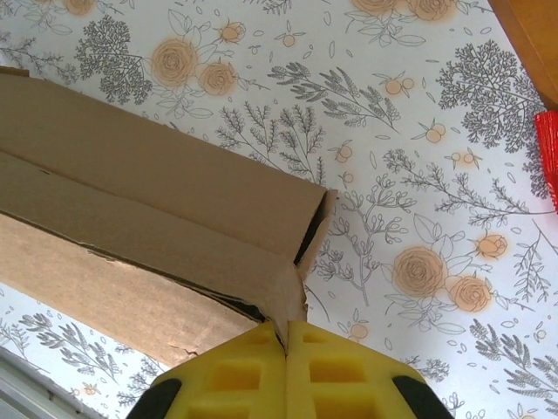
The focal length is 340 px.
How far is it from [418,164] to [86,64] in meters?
0.29

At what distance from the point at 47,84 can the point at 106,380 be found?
26.5 cm

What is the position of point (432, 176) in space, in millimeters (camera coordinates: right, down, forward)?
(114, -24, 256)

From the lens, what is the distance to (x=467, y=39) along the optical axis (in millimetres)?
249

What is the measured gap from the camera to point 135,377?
299 mm

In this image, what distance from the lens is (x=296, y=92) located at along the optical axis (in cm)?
26.9

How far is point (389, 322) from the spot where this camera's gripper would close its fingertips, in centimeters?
19.7

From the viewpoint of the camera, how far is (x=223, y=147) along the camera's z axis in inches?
11.00

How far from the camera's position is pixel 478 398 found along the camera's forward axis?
25.6cm

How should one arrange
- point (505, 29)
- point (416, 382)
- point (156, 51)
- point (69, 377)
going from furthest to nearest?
point (69, 377) → point (156, 51) → point (505, 29) → point (416, 382)

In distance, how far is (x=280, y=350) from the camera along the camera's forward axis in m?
0.07

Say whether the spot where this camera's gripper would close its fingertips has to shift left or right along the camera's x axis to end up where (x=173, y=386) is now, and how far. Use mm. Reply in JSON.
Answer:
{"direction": "left", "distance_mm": 21}

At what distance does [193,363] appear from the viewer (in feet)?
0.23

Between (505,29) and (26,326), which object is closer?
(505,29)

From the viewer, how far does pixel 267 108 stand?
0.896ft

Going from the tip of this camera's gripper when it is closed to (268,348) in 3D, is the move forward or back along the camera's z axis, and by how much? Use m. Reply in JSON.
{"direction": "back", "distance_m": 0.018}

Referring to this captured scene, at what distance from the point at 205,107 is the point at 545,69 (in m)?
0.25

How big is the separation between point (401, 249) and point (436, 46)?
0.15 m

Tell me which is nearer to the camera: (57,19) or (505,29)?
(505,29)

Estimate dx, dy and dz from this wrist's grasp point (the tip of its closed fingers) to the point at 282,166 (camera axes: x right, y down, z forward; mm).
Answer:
(0, -70, 180)

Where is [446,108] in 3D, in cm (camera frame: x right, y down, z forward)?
(12.4, -7.5, 25.3)

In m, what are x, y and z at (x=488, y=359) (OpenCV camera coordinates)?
(0.156, 0.113, 0.254)

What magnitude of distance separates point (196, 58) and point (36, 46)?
0.503 feet

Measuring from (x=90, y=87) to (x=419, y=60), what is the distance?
275 mm

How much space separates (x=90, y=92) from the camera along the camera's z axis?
296 mm

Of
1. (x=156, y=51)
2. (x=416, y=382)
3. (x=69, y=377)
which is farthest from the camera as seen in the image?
(x=69, y=377)

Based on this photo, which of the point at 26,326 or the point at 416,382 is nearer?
the point at 416,382
